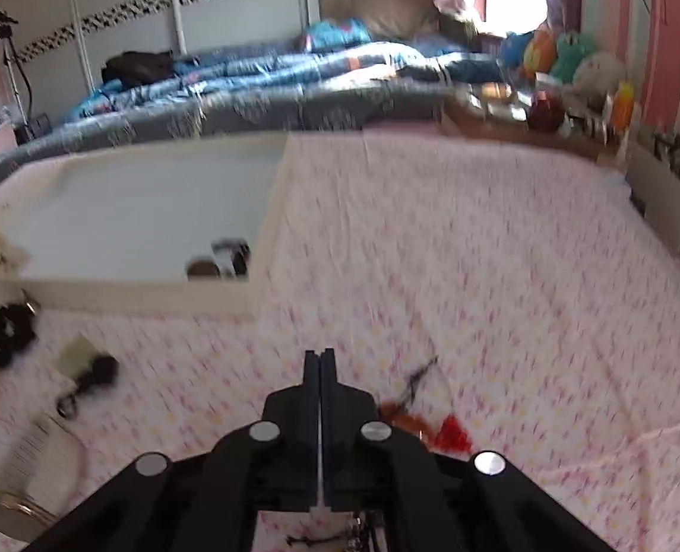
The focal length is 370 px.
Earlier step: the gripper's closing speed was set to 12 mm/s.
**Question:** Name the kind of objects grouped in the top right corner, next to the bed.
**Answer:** They are colorful stuffed toys.

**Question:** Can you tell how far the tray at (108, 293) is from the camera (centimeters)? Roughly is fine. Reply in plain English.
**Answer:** The camera sees the tray at (108, 293) at a depth of 22 cm.

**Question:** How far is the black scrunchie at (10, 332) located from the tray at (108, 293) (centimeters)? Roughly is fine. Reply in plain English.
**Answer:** The real-world distance between the black scrunchie at (10, 332) and the tray at (108, 293) is approximately 10 cm.

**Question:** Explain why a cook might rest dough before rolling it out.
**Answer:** Resting lets the gluten relax, so the dough rolls out more easily without springing back.

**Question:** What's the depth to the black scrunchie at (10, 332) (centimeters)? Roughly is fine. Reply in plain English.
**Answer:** The black scrunchie at (10, 332) is at a depth of 19 cm.

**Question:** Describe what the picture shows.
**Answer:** A black two-fingered gripper reaches over a pink patterned cloth with a shallow white tray and small accessories on it, with a bed and stuffed toys behind.

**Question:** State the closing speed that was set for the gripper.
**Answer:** 12 mm/s

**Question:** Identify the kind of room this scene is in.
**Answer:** It looks like a bedroom, with a bed in the background.

